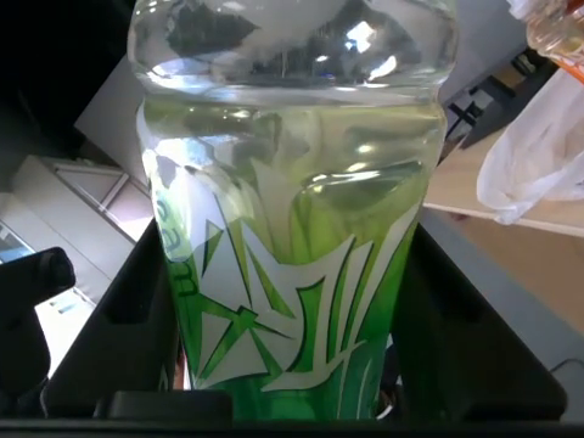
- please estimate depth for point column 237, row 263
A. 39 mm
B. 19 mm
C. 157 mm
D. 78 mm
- D
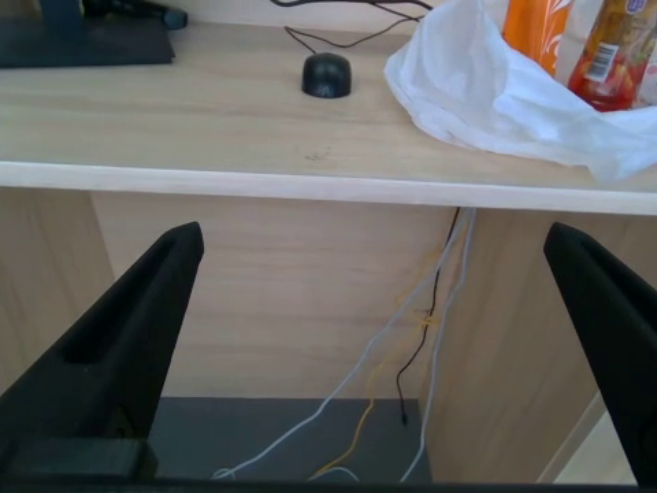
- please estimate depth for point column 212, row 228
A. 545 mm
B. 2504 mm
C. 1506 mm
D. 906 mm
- D
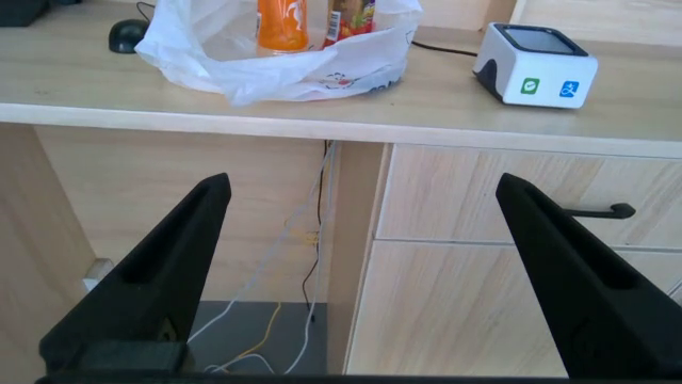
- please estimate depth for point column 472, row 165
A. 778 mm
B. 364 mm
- B
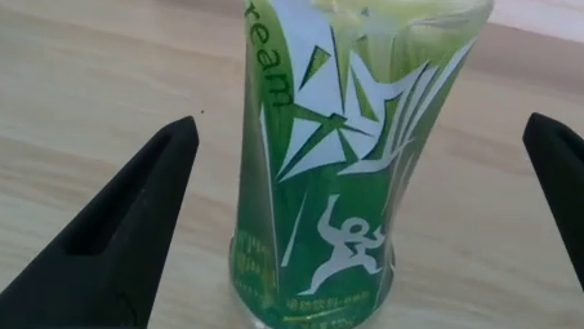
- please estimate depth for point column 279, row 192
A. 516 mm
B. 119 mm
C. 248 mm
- B
